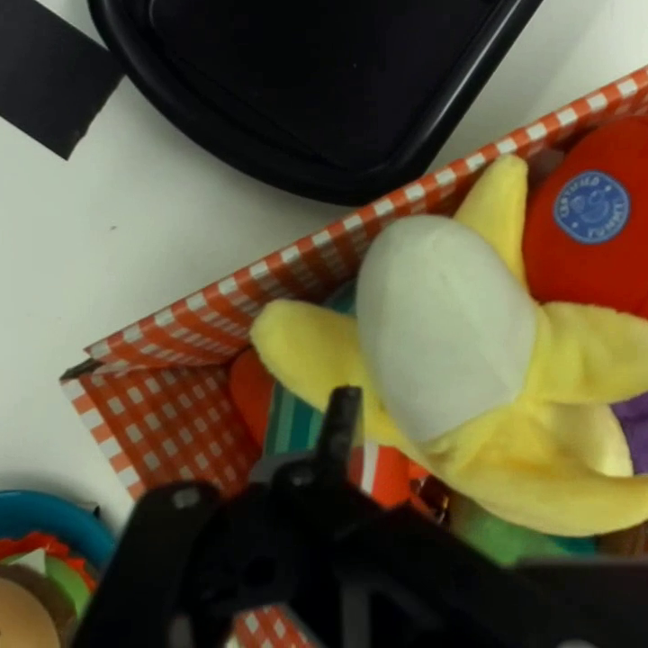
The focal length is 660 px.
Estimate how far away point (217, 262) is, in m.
0.296
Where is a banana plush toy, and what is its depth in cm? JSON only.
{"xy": [492, 372], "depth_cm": 16.1}
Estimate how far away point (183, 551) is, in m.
0.096
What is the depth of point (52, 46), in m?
0.284
